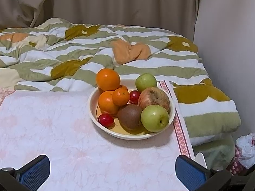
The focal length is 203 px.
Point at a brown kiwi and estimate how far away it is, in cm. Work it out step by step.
Location: (130, 116)
Endpoints: (127, 130), (130, 104)
Apparent size = √((130 - 127)² + (130 - 104)²) = 26 px
Physical size ≈ 5.7 cm
Distance = focal length · physical size / apparent size = 203 · 5.7 / 26 = 44.5 cm
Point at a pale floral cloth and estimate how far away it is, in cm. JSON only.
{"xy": [67, 138], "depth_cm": 43.0}
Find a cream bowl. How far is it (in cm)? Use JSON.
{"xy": [108, 129], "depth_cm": 40.1}
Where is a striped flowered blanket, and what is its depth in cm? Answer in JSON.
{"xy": [59, 56], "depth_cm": 104.9}
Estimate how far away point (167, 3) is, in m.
1.377
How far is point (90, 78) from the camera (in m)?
0.834
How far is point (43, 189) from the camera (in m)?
0.338
